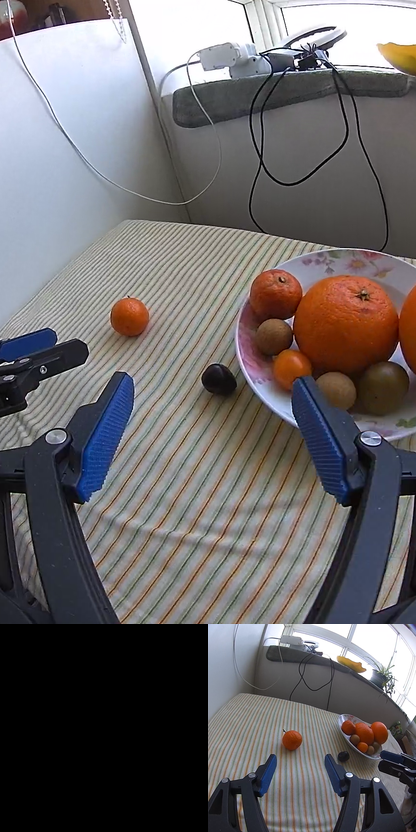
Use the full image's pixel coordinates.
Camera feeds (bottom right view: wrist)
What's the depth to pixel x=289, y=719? about 24.2 cm
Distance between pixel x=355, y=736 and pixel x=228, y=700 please about 37.4 cm
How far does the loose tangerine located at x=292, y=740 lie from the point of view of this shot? about 16.5 cm
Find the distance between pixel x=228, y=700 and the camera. about 21.5 cm
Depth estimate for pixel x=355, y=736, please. about 21.5 cm
